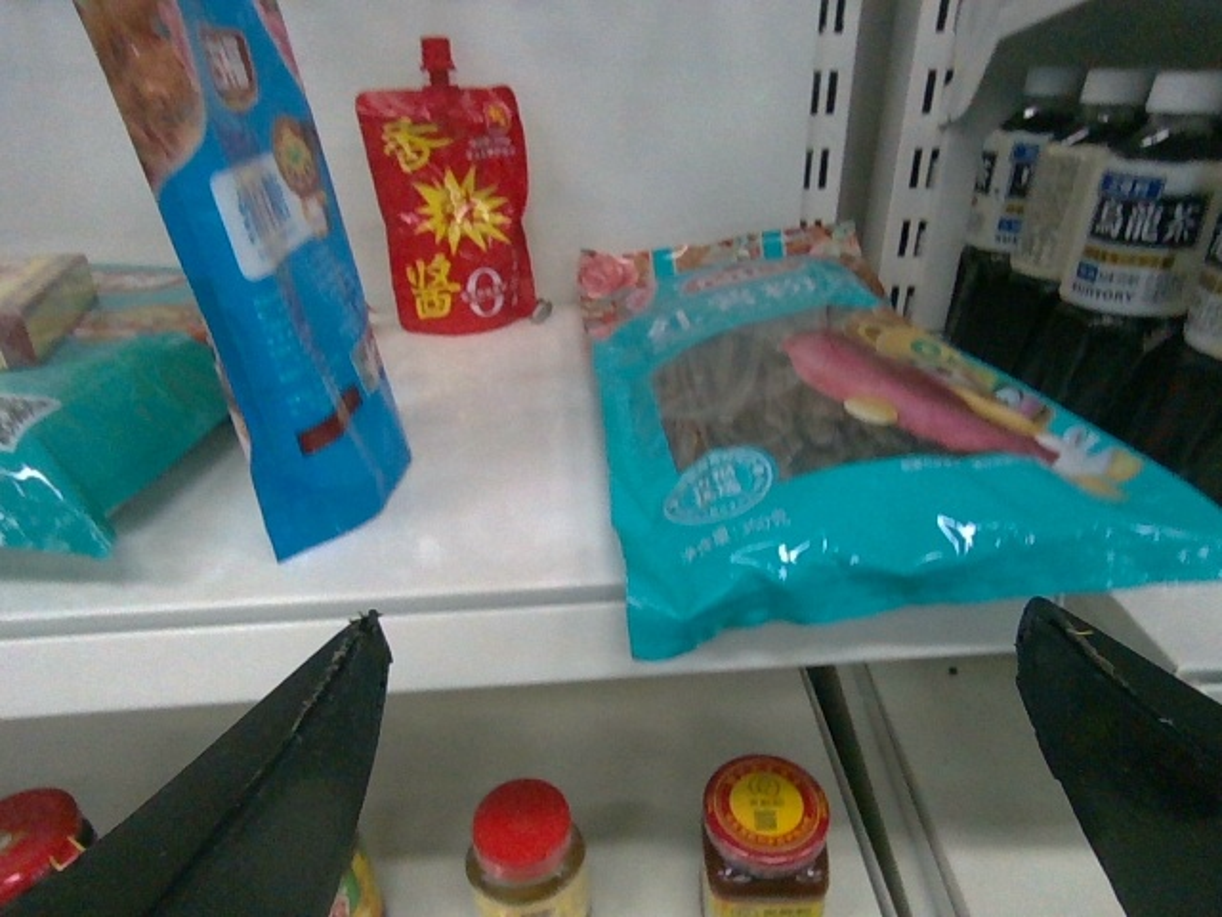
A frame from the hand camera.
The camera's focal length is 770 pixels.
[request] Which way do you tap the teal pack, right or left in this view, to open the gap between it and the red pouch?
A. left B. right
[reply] B
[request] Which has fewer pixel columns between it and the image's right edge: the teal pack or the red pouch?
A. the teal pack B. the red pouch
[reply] A
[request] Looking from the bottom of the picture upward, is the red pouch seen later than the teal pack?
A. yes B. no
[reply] A
